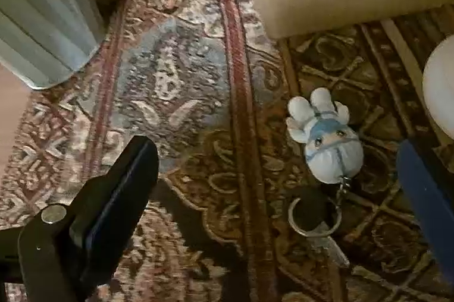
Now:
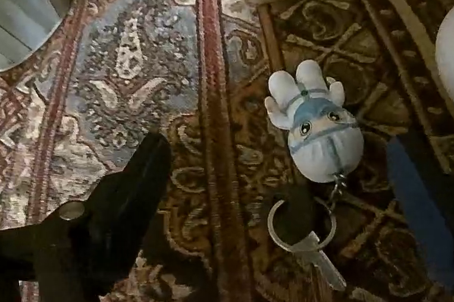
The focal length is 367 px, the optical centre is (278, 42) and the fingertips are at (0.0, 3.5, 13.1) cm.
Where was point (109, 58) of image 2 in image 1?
[148, 82]
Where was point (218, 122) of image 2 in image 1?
[247, 137]
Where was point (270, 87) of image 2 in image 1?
[289, 109]
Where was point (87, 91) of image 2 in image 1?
[130, 109]
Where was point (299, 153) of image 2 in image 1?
[313, 161]
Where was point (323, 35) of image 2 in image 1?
[332, 66]
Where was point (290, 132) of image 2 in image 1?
[306, 144]
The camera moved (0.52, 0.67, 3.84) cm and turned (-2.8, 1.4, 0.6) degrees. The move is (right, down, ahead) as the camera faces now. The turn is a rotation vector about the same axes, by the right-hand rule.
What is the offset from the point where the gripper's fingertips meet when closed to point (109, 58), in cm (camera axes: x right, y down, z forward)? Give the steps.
In image 1: (148, 82)
Lens distortion: too large to triangulate
Estimated depth ≈ 20.2 cm
Right of the camera ≈ -10.1 cm
Down from the camera ≈ 0.9 cm
Offset = (right, down, depth) - fingertips = (-10.1, 0.9, 20.2) - (0.0, 3.5, 13.1) = (-10.1, -2.6, 7.1) cm
Between the fingers? no
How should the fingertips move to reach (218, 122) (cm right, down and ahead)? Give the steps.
In image 1: (247, 137)
Lens distortion: small
Corrected for the turn = (247, 137) rotated by (2.8, -1.4, -0.6) degrees = (239, 119)
Parallax in x = 239 - 218 = 21 px
Pixels from centre = 239 - 278 = -39 px
Depth = (focal length × move right - pixels from centre × move ahead) / parallax = (367 × 0.52 - (-39) × 3.84) / 21 = (190.84 - (-149.76)) / 21 = 340.6 / 21 = 16.2 cm
Right of the camera = (x - centre x) × depth / focal length = (218 - 278) × 16.2 / 367 = -2.6 cm
Down from the camera = (y - centre y) × depth / focal length = (122 - 42) × 16.2 / 367 = 3.5 cm
Offset = (right, down, depth) - fingertips = (-2.6, 3.5, 16.2) - (0.0, 3.5, 13.1) = (-2.6, 0.0, 3.1) cm
Between the fingers? no
